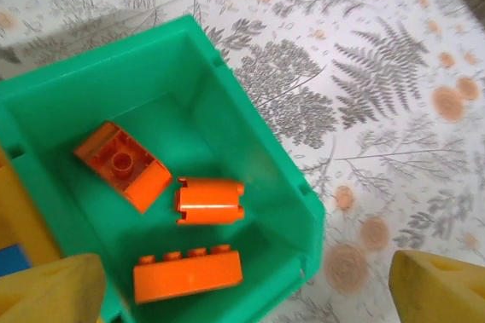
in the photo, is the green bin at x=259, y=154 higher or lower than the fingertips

higher

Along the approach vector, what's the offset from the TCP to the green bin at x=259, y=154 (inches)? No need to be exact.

~4 in

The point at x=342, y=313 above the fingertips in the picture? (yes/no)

no

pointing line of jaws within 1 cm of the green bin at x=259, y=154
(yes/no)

no

